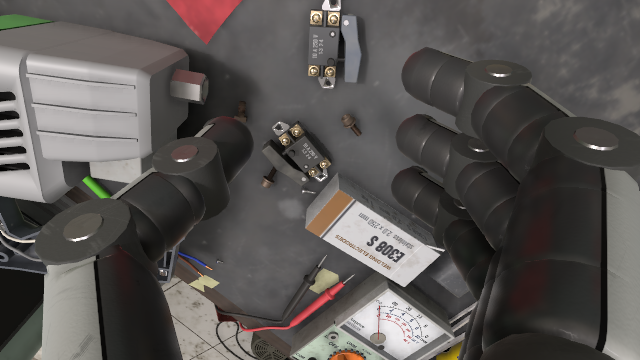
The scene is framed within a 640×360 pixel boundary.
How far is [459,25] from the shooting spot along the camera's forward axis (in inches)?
11.01

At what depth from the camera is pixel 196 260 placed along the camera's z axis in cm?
38.5

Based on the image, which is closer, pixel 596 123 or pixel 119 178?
pixel 596 123

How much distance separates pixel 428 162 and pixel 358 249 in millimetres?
229

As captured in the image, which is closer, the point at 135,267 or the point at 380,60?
the point at 135,267

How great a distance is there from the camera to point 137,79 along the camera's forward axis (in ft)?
0.677

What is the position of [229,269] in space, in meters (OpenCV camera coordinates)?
(-0.095, 0.094, 0.393)

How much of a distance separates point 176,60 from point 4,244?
22.1 cm

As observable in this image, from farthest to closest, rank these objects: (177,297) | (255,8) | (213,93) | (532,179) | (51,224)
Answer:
(177,297)
(213,93)
(255,8)
(51,224)
(532,179)

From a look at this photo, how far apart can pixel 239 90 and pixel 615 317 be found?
0.293 metres

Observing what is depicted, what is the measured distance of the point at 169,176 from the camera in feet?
0.344

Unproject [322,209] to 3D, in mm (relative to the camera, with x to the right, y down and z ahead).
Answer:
(2, 25, 319)

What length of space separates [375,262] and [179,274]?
21.0 centimetres

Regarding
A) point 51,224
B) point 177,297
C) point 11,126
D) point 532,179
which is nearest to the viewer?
point 532,179

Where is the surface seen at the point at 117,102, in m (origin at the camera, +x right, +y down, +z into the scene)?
(-0.113, -0.043, 0.210)

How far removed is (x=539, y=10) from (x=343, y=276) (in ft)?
0.952

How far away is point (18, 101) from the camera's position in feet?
0.654

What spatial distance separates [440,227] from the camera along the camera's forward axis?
129mm

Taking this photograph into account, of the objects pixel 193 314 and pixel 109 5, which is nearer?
pixel 109 5

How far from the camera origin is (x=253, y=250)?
1.251 feet

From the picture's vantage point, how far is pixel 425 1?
0.272 m

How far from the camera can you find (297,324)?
0.420 meters
